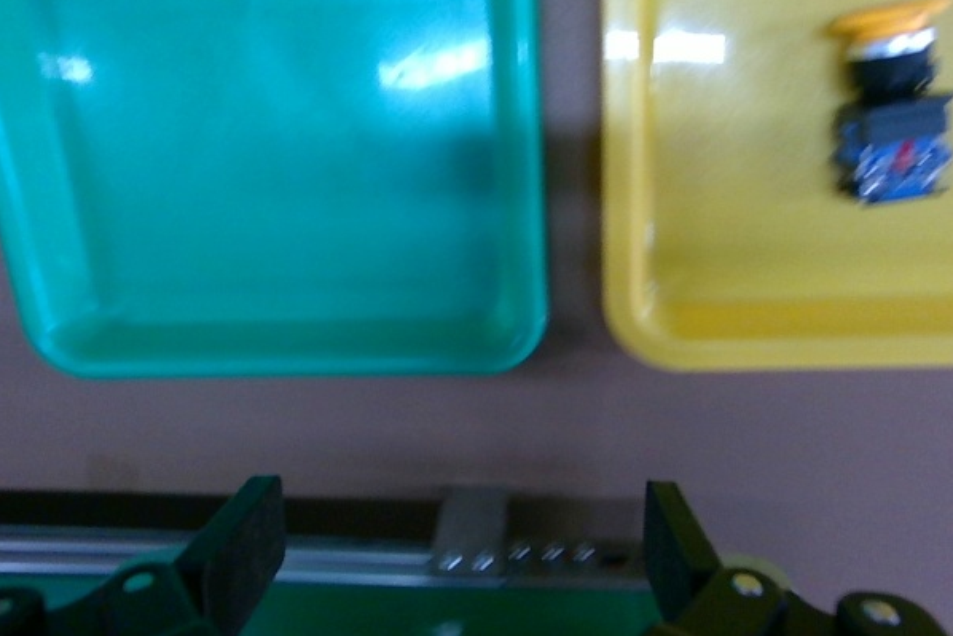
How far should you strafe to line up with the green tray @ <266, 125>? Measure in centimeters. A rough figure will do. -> I'd say 10 cm to the left.
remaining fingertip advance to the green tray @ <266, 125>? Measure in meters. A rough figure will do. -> About 0.14 m along the axis.
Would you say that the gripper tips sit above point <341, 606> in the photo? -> Yes.
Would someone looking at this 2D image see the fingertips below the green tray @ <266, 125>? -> Yes.
